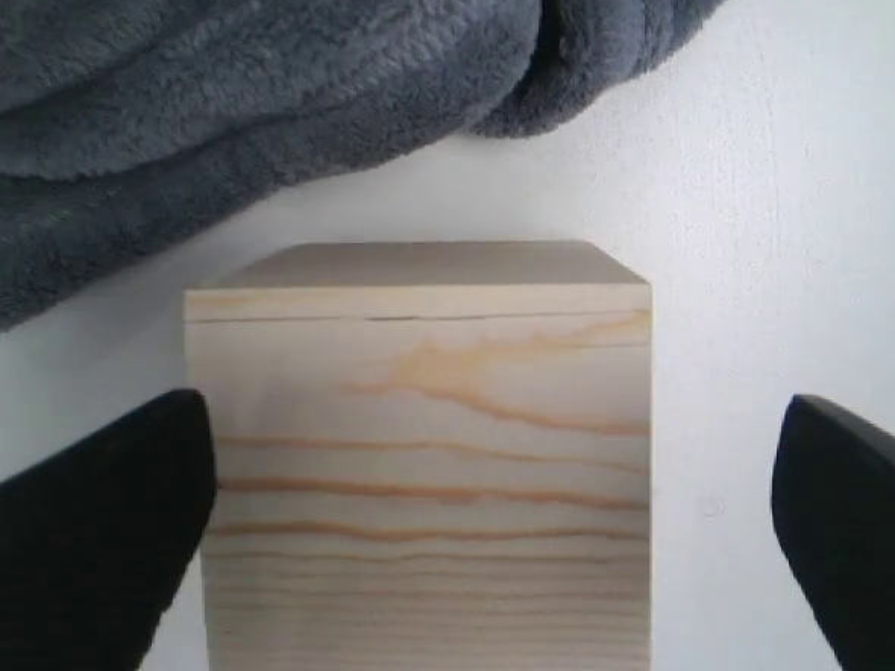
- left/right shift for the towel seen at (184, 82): 6 cm left
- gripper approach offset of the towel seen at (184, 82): 6 cm
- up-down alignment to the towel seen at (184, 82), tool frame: 6 cm up
